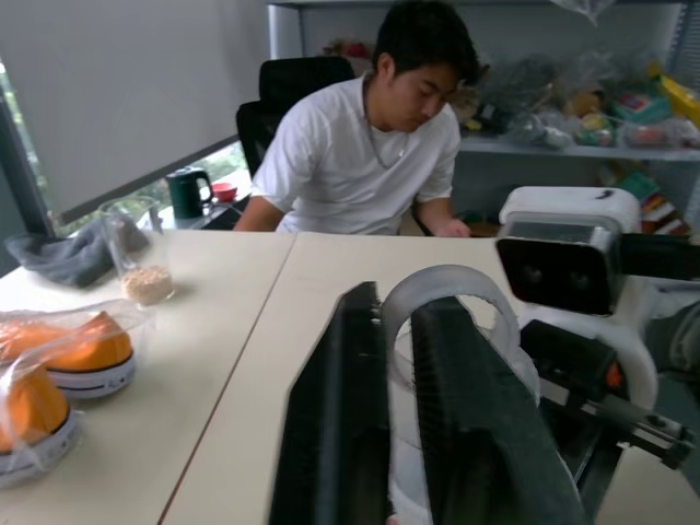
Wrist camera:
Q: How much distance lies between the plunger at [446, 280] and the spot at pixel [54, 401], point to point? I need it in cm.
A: around 36.8 centimeters
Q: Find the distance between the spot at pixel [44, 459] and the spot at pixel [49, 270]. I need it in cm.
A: around 33.4 centimeters
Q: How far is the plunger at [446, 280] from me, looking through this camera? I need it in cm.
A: around 9.2 centimeters
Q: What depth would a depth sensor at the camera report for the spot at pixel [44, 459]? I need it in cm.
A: around 32.1 centimeters
